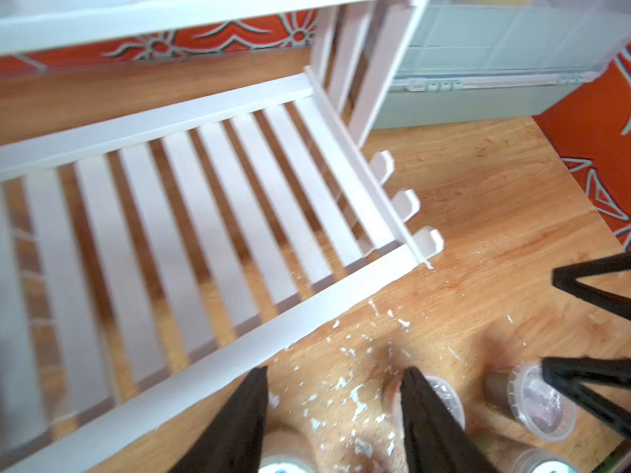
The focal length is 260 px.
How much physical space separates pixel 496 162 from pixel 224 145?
1.519ft

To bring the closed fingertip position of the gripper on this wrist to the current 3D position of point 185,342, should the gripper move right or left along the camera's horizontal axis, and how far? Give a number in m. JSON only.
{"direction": "left", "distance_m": 0.090}

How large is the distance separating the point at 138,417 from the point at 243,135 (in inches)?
8.05

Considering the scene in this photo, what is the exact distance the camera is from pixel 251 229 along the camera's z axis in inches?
8.54

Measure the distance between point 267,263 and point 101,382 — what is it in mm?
116

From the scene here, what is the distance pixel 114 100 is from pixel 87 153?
234 mm

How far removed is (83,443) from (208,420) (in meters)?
0.150

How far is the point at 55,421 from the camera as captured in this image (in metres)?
0.161

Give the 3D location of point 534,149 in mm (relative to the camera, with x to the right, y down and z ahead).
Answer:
(423, -157, 482)

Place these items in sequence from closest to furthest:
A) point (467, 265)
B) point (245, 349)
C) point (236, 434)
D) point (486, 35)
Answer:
point (236, 434), point (245, 349), point (486, 35), point (467, 265)

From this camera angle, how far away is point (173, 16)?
131 millimetres

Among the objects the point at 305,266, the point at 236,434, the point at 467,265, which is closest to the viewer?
the point at 236,434

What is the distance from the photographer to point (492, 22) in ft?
0.961

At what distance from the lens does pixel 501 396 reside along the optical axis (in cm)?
29.5

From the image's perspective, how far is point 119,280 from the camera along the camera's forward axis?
0.630ft

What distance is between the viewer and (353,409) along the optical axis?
30.1 cm

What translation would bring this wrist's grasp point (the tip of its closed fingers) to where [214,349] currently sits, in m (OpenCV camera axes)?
(-0.072, 0.022, 0.085)

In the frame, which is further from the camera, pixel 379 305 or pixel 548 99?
pixel 548 99

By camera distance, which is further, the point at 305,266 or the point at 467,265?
the point at 467,265

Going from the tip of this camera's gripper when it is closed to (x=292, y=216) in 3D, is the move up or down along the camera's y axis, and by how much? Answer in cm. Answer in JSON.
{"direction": "up", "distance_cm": 6.4}

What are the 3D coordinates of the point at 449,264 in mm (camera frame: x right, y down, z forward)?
(196, 38, 376)

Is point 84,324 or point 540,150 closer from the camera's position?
point 84,324

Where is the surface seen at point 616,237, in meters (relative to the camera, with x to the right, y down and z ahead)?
(0.590, 0.002, 0.481)

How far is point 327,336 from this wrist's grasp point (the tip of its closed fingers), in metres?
0.235

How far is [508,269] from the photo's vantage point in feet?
1.272

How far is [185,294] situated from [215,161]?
10.6 centimetres

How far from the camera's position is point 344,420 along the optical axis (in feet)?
0.969
